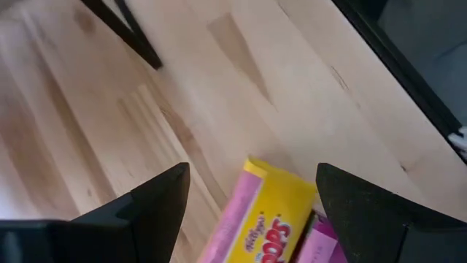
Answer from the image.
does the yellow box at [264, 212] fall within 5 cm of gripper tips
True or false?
True

